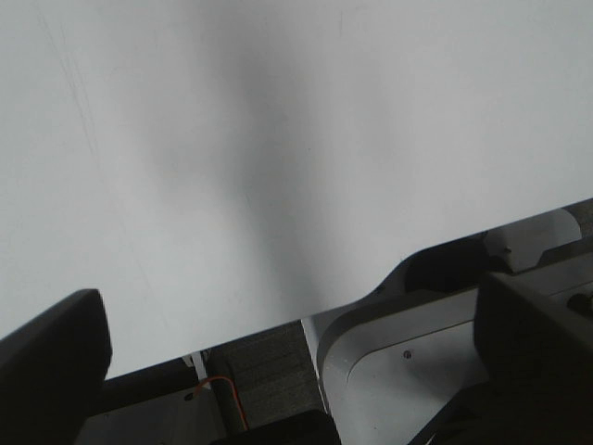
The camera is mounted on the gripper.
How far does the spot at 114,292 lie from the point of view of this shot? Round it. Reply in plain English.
Approximately 12 in.
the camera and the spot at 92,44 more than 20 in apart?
no
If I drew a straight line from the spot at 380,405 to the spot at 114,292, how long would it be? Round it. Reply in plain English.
Around 15 in, point to point.
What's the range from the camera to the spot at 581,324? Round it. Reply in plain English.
4 in from the camera.
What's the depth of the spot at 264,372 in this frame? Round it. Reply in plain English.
Around 51 in.
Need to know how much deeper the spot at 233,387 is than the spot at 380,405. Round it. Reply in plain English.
By about 28 in.
